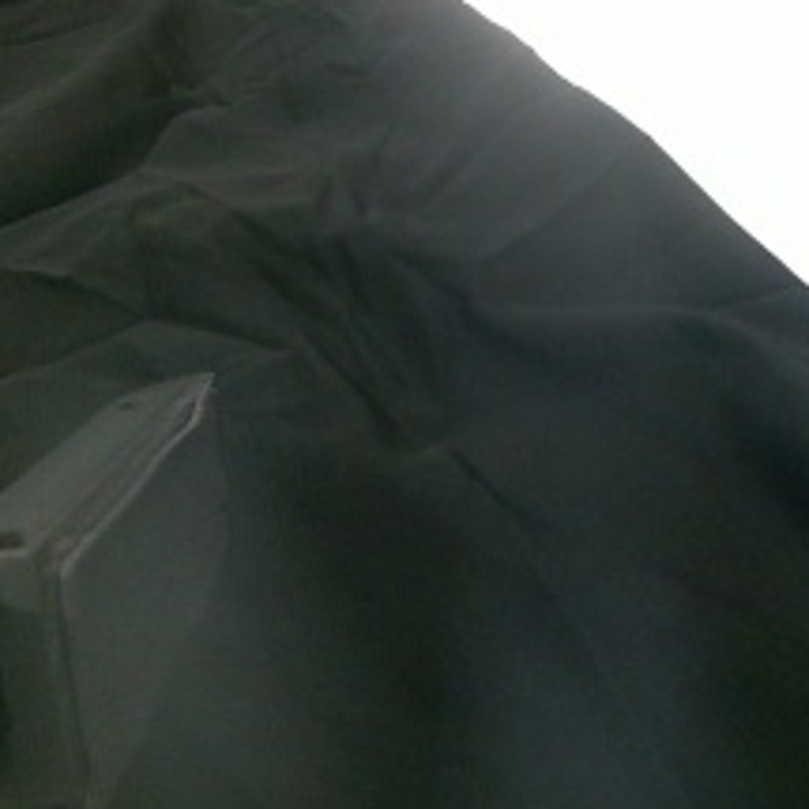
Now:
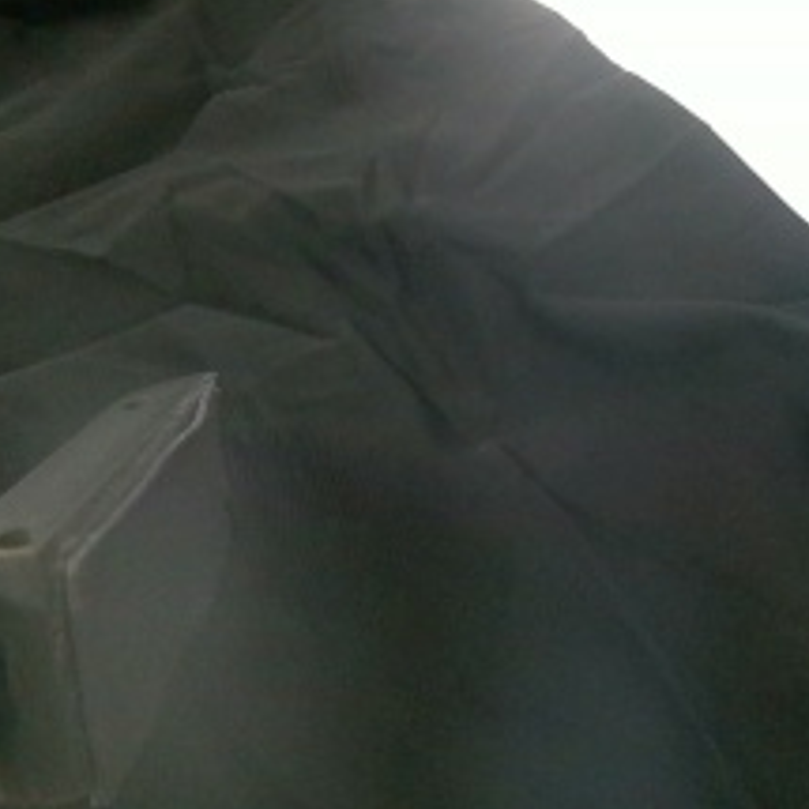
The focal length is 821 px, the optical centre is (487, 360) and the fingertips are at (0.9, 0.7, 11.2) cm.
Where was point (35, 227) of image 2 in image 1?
[0, 247]
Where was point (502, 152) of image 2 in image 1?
[451, 166]
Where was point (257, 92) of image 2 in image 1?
[218, 112]
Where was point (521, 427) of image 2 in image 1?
[466, 430]
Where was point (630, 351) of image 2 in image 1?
[571, 355]
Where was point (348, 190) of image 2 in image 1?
[302, 207]
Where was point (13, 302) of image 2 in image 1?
out of view
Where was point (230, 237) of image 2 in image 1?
[190, 255]
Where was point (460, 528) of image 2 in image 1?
[408, 529]
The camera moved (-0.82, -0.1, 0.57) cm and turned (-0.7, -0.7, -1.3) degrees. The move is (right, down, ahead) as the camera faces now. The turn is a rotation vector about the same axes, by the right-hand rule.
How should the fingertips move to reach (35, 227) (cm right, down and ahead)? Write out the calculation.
Match in image 1: (0, 247)
Lens distortion: small
Corrected for the turn = (0, 247) rotated by (0.7, 0.7, 1.3) degrees = (15, 227)
Parallax in x = 15 − 35 = -20 px
Pixels from centre = 15 − 487 = -472 px
Depth = (focal length × move right − pixels from centre × move ahead) / parallax = (821 × (-0.82) − (-472) × 0.57) / (-20) = (-673.22 − (-269.04)) / (-20) = -404.18 / (-20) = 20.2 cm
Right of the camera = (x − centre x) × depth / focal length = (35 − 487) × 20.2 / 821 = -11.1 cm
Down from the camera = (y − centre y) × depth / focal length = (227 − 360) × 20.2 / 821 = -3.3 cm
Offset = (right, down, depth) − fingertips = (-11.1, -3.3, 20.2) − (0.9, 0.7, 11.2) = (-12.0, -4.0, 9.0) cm
Between the fingers? no
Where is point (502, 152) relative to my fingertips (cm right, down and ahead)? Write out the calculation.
Match in image 1: (451, 166)
Lens distortion: small
Corrected for the turn = (451, 166) rotated by (0.7, 0.7, 1.3) degrees = (465, 155)
Parallax in x = 465 − 502 = -37 px
Pixels from centre = 465 − 487 = -22 px
Depth = (focal length × move right − pixels from centre × move ahead) / parallax = (821 × (-0.82) − (-22) × 0.57) / (-37) = (-673.22 − (-12.54)) / (-37) = -660.68 / (-37) = 17.9 cm
Right of the camera = (x − centre x) × depth / focal length = (502 − 487) × 17.9 / 821 = 0.3 cm
Down from the camera = (y − centre y) × depth / focal length = (152 − 360) × 17.9 / 821 = -4.5 cm
Offset = (right, down, depth) − fingertips = (0.3, -4.5, 17.9) − (0.9, 0.7, 11.2) = (-0.6, -5.2, 6.7) cm
Between the fingers? no
